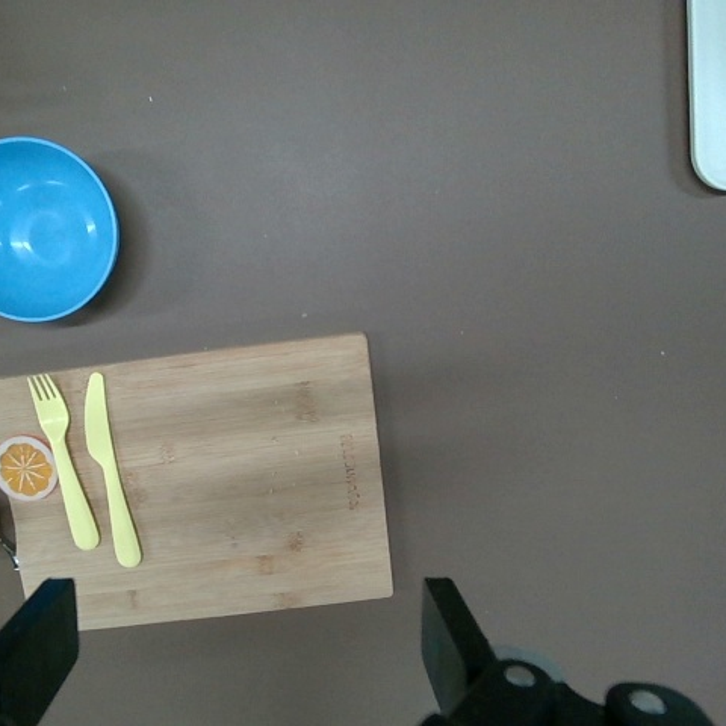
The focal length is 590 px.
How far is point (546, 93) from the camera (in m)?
0.467
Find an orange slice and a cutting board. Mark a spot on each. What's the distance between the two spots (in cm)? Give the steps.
Orange slice: pixel (21, 468), depth ≈ 50.3 cm
Cutting board: pixel (247, 449), depth ≈ 50.3 cm
Gap in the image plane ≈ 19.5 cm
Depth gap = 50.3 - 50.3 = 0.0 cm
Distance = √(gap in the image plane² + depth gap²) = √(19.5² + 0.0²) = 19.5 cm
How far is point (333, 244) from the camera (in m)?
0.488
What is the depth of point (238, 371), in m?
0.493
